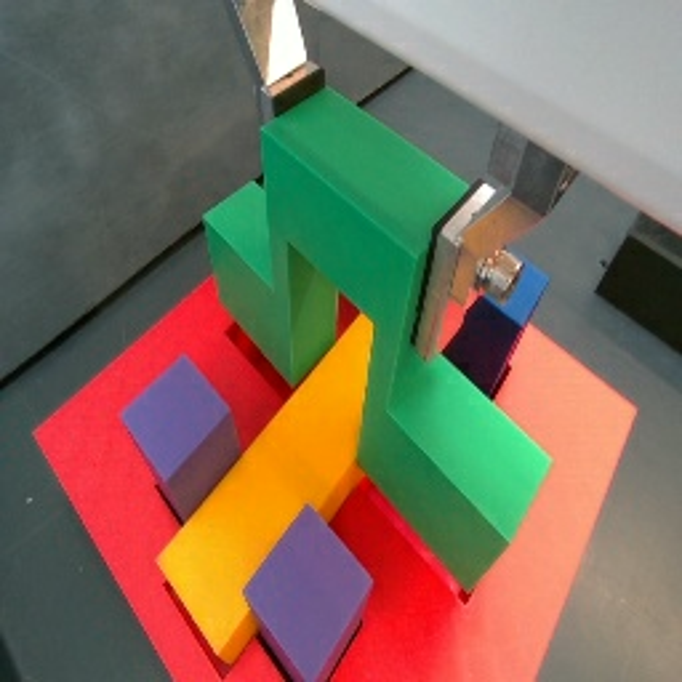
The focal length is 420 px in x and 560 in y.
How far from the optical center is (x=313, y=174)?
125 mm

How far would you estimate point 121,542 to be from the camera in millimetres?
188

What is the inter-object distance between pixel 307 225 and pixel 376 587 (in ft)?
0.40

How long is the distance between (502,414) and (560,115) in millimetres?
105

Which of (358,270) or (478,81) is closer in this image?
(478,81)

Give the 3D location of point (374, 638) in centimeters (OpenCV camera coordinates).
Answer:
(1.7, 9.2, 17.4)

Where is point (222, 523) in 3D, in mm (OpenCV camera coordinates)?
(-44, 53, 164)

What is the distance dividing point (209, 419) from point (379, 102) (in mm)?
394

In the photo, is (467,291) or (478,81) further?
(467,291)

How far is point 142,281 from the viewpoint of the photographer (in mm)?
332

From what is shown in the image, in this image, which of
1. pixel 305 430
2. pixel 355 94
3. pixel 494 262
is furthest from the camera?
pixel 355 94

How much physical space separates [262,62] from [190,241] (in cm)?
24.2

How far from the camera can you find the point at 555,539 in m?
0.20

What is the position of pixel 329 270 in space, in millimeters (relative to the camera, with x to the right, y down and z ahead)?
(-1, -19, 141)

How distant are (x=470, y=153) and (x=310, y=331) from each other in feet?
1.02

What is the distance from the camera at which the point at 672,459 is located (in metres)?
0.28

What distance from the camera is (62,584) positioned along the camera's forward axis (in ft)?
0.75

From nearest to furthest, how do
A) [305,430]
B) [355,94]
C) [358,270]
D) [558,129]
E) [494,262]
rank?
[558,129]
[494,262]
[358,270]
[305,430]
[355,94]

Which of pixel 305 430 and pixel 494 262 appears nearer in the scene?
pixel 494 262

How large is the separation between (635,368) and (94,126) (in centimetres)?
42.3

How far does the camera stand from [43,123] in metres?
0.29

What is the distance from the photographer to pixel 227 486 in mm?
171

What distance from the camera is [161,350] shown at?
0.776 feet
